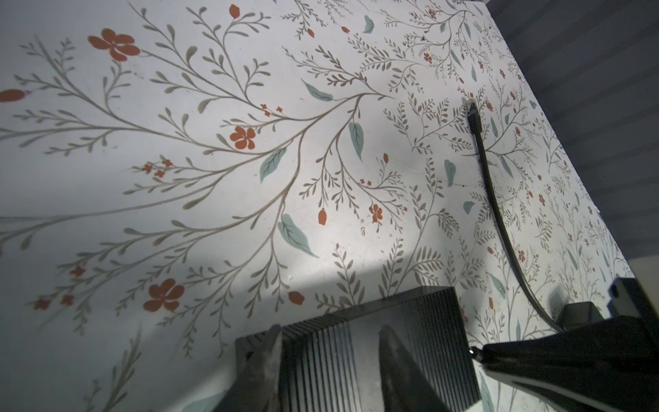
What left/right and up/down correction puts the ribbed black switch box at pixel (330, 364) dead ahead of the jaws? right 1 millimeter; down 23 millimeters
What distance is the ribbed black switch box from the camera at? 109 millimeters
